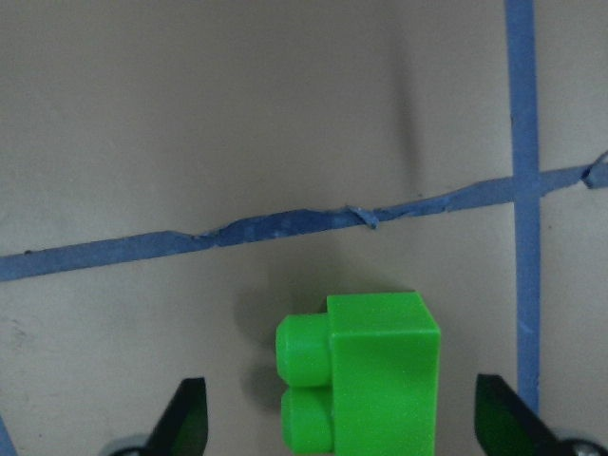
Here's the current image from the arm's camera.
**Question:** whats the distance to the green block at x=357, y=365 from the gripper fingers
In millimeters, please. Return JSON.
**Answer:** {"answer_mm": 14}

